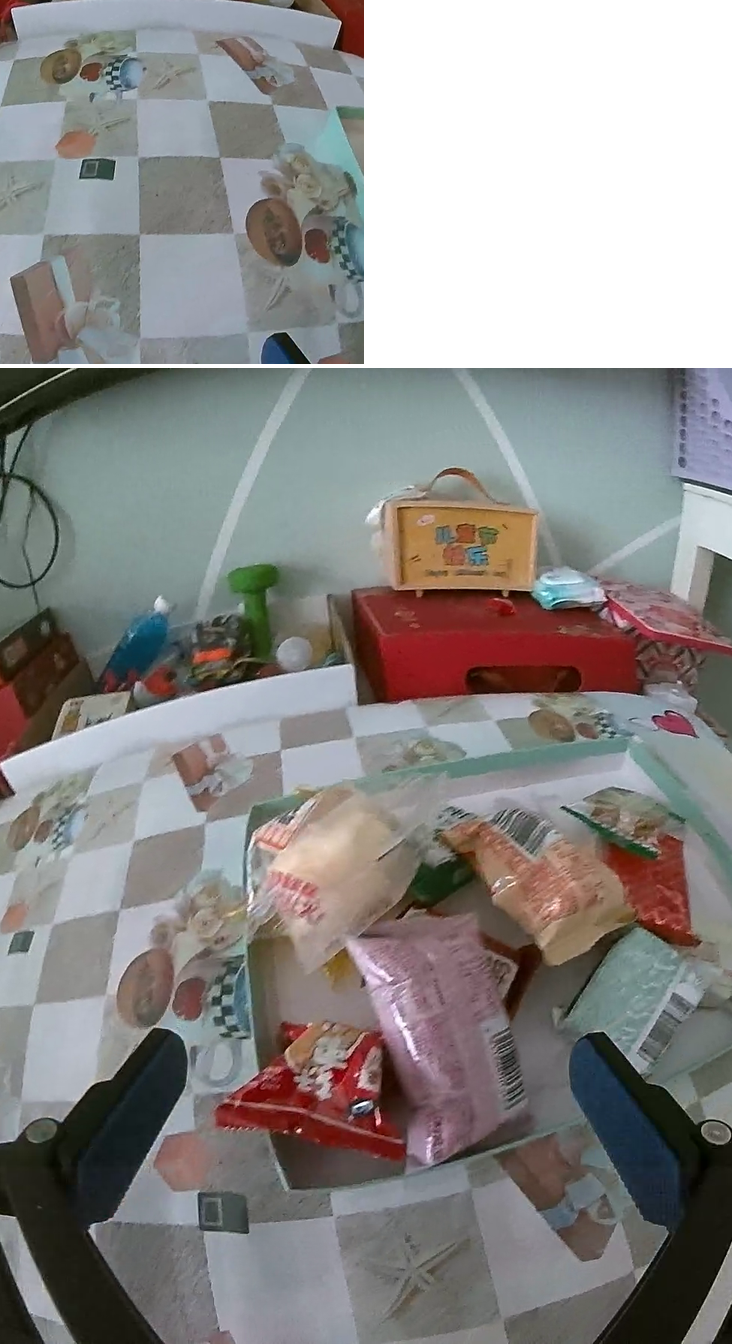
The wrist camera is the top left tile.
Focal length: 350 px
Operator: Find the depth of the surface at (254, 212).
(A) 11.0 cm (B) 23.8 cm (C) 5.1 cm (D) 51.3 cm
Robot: B
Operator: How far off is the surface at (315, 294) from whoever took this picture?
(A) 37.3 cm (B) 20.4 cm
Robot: B
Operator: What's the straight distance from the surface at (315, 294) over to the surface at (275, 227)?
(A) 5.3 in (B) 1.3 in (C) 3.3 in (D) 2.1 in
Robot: D
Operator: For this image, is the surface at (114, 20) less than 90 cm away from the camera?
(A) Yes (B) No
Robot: A
